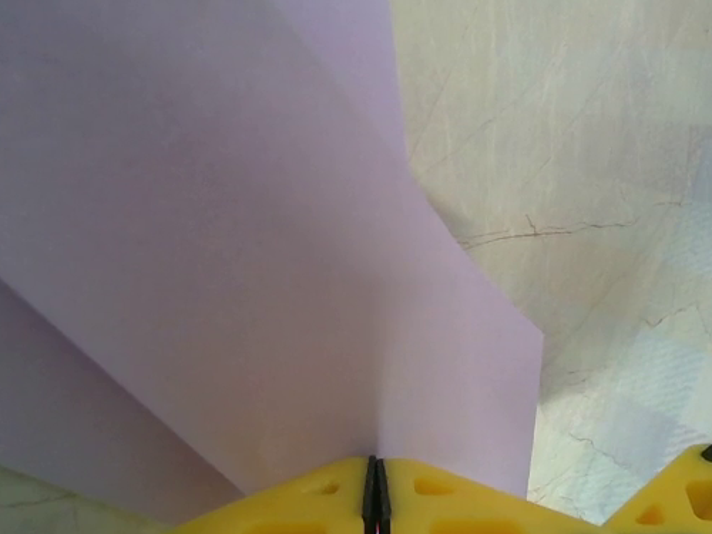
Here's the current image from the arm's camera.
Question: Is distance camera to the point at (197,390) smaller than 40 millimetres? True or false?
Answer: false

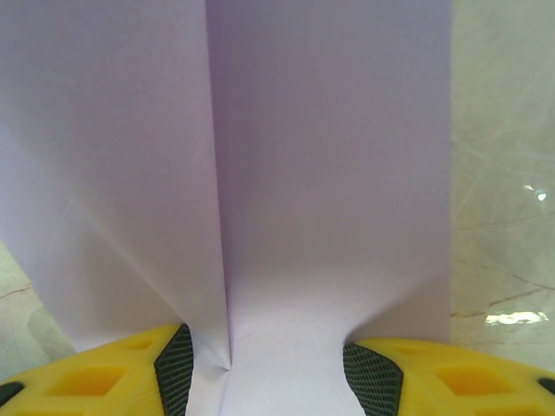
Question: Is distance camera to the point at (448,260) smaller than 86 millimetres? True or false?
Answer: true

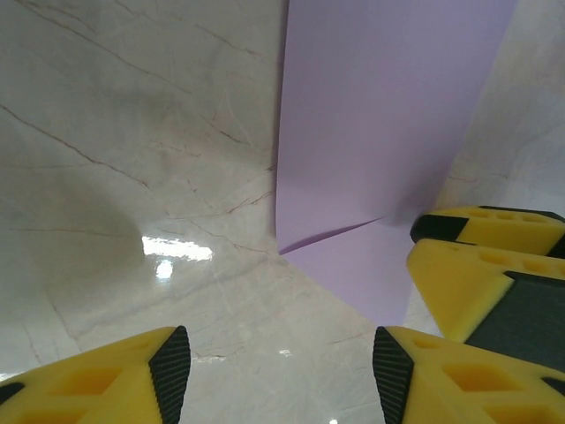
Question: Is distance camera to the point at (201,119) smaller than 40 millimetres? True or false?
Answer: false

